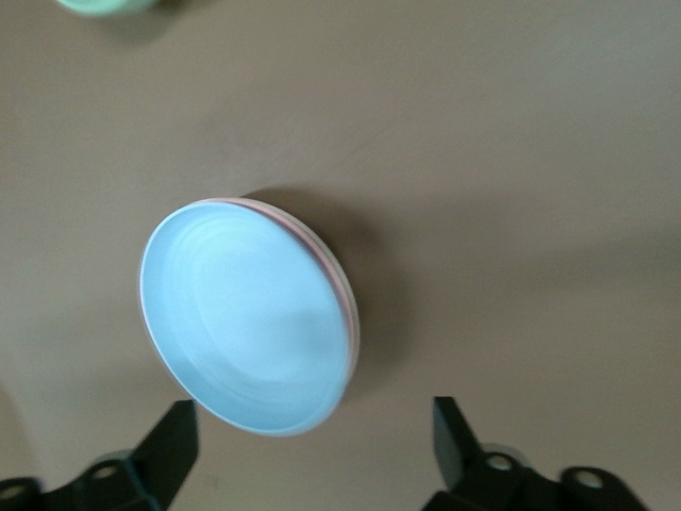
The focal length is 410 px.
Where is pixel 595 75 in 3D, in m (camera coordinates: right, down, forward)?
(0.143, -0.103, 0.232)

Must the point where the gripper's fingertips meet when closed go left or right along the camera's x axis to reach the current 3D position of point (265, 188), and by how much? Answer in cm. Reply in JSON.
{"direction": "left", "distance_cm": 5.0}

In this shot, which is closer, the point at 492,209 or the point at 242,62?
the point at 492,209

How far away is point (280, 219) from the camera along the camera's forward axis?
29.3 cm

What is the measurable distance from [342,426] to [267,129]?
25.5 centimetres

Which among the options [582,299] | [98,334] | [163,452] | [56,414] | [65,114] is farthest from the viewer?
[56,414]

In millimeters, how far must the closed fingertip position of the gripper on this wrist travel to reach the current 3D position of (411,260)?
158

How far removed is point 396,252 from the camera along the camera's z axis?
0.985 feet

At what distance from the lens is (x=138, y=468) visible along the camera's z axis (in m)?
0.112

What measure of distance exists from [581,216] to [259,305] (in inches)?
9.21

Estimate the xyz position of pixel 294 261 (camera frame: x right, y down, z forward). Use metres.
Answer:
(-0.035, 0.003, 0.299)

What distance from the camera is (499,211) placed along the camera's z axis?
0.881 feet

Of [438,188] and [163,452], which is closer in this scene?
[163,452]

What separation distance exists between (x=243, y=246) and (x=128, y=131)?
156 millimetres

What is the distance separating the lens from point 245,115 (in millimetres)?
315

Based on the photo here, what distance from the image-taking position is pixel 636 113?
230 millimetres

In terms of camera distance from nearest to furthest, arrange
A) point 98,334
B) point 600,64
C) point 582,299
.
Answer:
1. point 600,64
2. point 582,299
3. point 98,334

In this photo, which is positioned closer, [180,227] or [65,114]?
[180,227]

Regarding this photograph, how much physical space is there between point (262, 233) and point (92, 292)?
24.3cm

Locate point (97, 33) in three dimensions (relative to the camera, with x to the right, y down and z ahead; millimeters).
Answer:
(-206, -187, 341)

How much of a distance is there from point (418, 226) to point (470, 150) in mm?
61

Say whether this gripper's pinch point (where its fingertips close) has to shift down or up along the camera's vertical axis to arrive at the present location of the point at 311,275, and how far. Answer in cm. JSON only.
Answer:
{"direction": "up", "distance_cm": 4.7}

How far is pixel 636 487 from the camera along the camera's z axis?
10.90 inches

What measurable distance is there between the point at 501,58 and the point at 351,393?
269 millimetres

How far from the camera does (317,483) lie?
385 mm

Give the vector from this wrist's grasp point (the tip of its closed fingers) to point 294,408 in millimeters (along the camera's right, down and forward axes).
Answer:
(-28, 61, 164)

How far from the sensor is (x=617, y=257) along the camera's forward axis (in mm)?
251
